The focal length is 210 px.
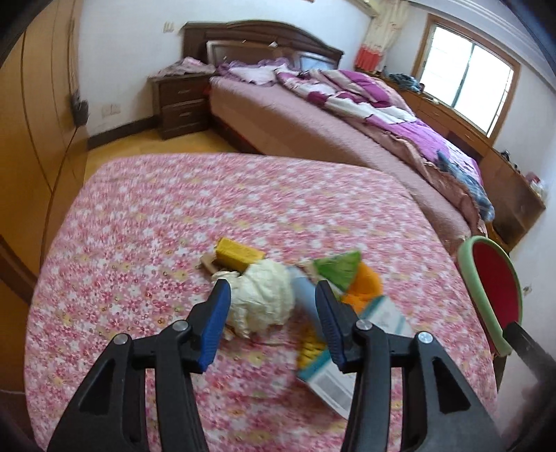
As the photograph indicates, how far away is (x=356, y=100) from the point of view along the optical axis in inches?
48.24

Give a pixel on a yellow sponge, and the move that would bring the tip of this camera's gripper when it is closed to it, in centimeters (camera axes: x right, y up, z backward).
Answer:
(236, 256), offset (-3.2, 1.3, -4.2)

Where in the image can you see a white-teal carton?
[333,364]

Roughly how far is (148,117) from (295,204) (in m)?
1.884

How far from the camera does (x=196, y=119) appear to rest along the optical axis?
1.459 m

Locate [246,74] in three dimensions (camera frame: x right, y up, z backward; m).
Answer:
(-0.227, 1.234, -1.361)

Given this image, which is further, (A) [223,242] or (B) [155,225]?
(B) [155,225]

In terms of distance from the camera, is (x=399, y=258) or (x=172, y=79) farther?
(x=172, y=79)

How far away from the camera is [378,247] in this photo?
24.4 cm

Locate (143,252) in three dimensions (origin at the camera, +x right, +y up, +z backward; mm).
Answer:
(-131, -23, -183)

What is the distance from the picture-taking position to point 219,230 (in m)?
0.219

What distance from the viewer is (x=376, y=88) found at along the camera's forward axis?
123.9 cm

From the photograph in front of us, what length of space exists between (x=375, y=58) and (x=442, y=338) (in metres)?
3.658

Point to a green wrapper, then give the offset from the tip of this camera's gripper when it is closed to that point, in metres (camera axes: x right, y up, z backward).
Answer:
(338, 269), offset (0.051, 0.003, -0.034)

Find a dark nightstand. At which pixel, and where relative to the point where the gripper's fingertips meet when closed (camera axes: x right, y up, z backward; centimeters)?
[180,104], offset (-71.7, 98.2, -116.6)

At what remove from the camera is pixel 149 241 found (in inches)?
7.60

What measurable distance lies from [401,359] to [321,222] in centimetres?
20.1

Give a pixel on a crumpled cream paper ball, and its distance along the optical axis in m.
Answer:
[264,299], 0.136 m

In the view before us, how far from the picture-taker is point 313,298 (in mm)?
149

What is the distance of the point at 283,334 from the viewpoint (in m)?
0.158

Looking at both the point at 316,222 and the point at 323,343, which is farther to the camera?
the point at 316,222

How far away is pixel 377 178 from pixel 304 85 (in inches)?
50.51

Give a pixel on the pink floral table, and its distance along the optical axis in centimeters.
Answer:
(146, 215), 21.5 centimeters
